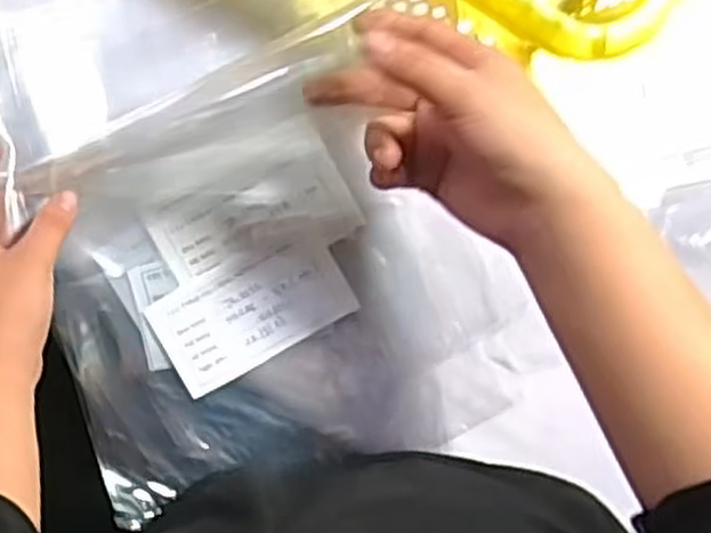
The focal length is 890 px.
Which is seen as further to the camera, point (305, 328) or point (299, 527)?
point (305, 328)

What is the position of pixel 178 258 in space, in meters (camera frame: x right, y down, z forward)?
(-0.098, -0.005, 0.482)

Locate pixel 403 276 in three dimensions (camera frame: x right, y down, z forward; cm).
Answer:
(2.2, 0.7, 49.9)

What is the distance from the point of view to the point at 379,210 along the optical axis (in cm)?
49.6

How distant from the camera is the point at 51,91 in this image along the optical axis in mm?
465

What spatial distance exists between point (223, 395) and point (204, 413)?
0.015 m

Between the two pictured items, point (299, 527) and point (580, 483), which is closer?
point (299, 527)

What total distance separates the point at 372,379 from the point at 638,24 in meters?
0.207

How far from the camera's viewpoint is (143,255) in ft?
1.570

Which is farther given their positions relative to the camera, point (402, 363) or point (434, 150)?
point (402, 363)

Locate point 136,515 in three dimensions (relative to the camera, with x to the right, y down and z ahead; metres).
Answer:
(-0.126, 0.143, 0.489)

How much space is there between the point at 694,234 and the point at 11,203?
1.167 ft

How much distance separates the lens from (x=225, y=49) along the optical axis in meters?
0.486

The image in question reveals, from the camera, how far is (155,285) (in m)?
0.482

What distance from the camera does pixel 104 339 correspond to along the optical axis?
47.6 centimetres

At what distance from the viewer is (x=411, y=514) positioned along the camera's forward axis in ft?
1.300

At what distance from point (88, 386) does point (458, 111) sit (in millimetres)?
245

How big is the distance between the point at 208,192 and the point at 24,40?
4.92 inches

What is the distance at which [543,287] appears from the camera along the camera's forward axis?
391 millimetres

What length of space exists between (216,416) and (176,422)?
23 millimetres

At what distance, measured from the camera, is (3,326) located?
394 millimetres
